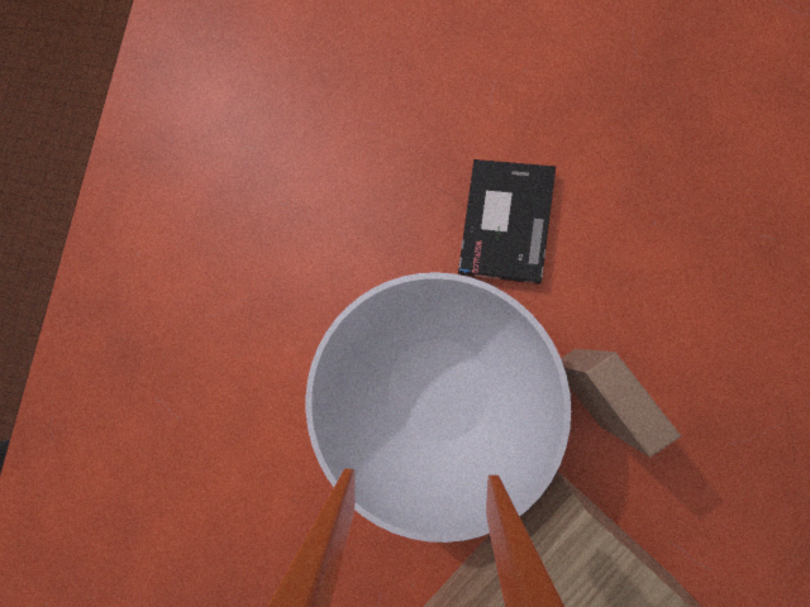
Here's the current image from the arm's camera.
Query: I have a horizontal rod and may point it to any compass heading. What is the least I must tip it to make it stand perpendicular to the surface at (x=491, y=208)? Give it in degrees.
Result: around 90°
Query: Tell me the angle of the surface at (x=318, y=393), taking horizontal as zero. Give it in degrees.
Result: around 83°
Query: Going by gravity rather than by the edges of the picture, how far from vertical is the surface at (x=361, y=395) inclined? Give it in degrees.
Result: around 42°
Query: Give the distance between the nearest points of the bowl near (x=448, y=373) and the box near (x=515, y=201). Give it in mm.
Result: around 20 mm
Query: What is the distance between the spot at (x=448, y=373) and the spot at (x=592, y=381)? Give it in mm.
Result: around 69 mm
